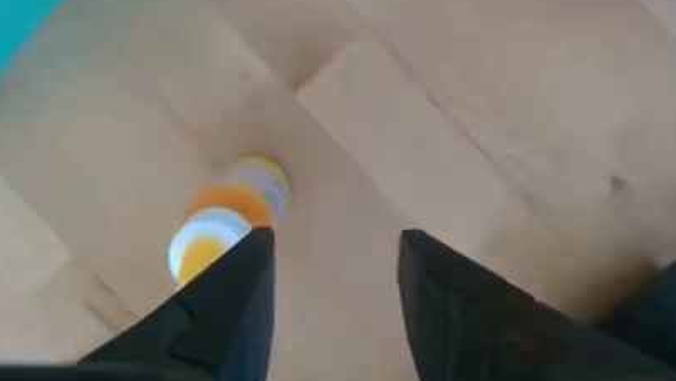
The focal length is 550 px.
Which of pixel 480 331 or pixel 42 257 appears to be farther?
pixel 42 257

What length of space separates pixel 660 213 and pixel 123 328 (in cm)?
26.5

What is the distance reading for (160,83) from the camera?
25.4 centimetres

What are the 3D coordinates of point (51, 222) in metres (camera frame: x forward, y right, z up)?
(0.273, -0.149, -0.017)

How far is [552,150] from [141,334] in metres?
0.226

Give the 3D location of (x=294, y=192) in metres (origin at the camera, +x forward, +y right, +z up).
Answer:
(0.262, -0.021, 0.000)

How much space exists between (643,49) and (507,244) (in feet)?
0.333

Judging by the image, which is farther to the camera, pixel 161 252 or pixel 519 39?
pixel 161 252

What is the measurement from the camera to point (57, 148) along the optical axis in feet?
0.864

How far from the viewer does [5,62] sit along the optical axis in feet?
0.827

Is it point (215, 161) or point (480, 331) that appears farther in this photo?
point (215, 161)

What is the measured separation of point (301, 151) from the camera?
0.845ft

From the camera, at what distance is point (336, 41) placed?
245 mm

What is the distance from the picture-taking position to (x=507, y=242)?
0.861 feet

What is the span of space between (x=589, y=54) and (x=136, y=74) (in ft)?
0.673

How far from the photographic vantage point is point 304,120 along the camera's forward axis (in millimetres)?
254

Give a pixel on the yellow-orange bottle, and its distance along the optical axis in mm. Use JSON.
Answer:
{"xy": [225, 213], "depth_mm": 175}

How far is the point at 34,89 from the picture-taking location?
0.843 feet
